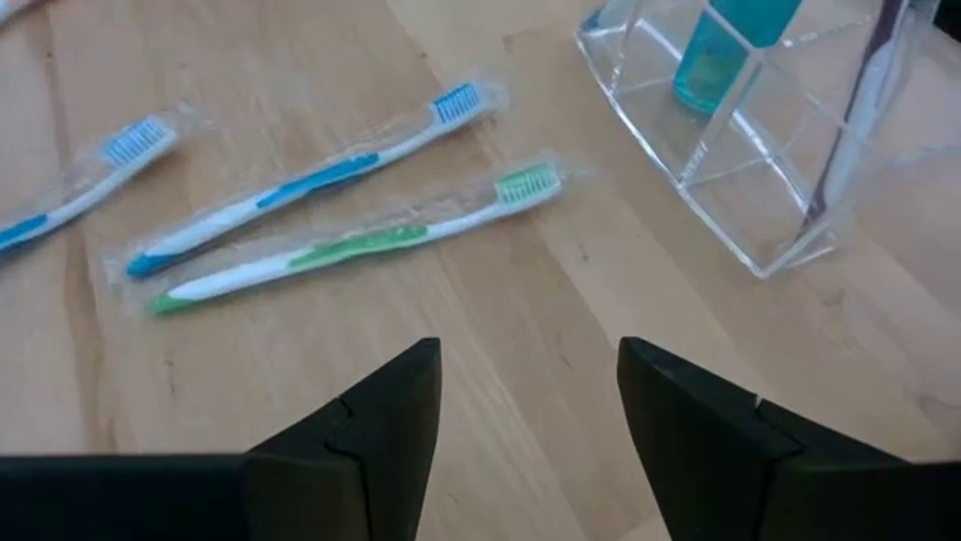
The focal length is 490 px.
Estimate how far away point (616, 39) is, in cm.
28.8
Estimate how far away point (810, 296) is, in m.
0.212
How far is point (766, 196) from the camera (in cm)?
23.7
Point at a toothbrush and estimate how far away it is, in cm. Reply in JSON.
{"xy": [529, 187], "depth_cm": 22.2}
